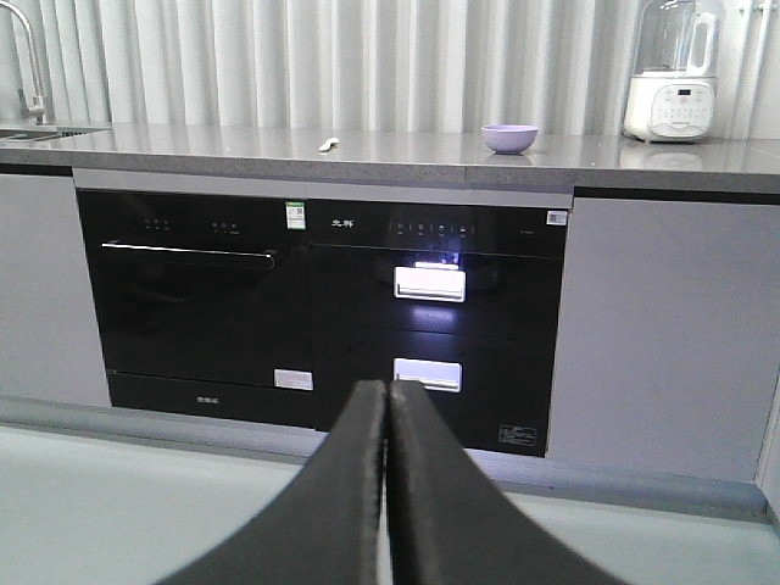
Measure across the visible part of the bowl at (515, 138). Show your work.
Real size ≈ 11.2 cm
Opposite edges: (484, 138), (534, 138)
Apparent size = 534 - 484 = 50 px
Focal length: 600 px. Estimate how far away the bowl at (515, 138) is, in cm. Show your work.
Depth = focal length * real size / apparent size = 600 * 11.2 / 50 = 134.4 cm
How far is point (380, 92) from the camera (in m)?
1.919
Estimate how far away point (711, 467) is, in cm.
140.3
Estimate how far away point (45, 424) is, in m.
1.773
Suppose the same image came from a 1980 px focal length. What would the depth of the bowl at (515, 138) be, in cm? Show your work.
Depth = focal length * real size / apparent size = 1980 * 11.2 / 50 = 443.5 cm
